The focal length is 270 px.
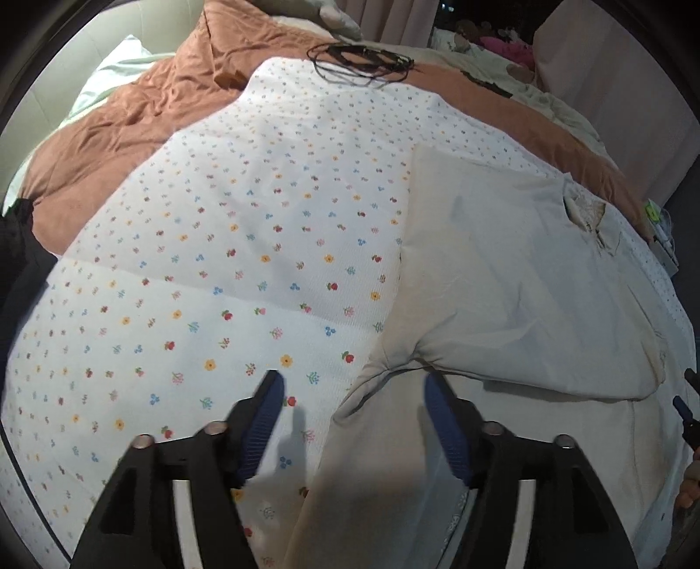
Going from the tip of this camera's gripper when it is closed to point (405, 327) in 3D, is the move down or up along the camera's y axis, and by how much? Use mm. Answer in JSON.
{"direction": "up", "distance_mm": 22}

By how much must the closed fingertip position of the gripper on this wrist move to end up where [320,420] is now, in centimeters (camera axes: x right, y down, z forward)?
(-1.7, 2.9, 1.0)

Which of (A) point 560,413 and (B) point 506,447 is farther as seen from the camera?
(A) point 560,413

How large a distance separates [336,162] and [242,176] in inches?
4.10

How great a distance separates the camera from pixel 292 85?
35.2 cm

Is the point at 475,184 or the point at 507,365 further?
the point at 475,184

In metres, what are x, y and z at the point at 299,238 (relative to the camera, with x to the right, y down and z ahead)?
(-0.040, -0.053, 0.207)

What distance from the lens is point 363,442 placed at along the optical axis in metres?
0.126

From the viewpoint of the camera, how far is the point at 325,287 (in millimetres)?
187

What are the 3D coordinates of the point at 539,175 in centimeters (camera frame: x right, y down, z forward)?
(33.0, -22.8, 34.8)

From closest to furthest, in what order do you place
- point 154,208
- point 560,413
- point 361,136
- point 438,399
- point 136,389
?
1. point 438,399
2. point 136,389
3. point 560,413
4. point 154,208
5. point 361,136

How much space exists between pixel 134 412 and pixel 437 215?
27.8cm

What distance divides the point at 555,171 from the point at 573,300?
0.369 m

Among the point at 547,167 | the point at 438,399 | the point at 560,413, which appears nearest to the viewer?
the point at 438,399

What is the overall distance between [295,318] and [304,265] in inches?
1.74

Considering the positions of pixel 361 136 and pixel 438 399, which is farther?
pixel 361 136

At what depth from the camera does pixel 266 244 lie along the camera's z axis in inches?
7.78

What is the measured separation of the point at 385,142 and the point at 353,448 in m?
0.350

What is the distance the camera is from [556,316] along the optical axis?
0.197 meters

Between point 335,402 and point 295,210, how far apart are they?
0.162m

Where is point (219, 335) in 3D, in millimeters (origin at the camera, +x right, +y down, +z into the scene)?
(-82, 19, 154)

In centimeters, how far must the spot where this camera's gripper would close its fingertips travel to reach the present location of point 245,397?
6.2

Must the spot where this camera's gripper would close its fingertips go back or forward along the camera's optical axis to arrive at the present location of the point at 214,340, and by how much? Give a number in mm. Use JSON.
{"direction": "forward", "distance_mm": 21}

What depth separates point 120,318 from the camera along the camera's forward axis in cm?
14.4

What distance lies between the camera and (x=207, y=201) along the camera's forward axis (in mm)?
214

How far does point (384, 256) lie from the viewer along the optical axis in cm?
21.1

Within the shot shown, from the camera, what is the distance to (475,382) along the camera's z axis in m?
0.152
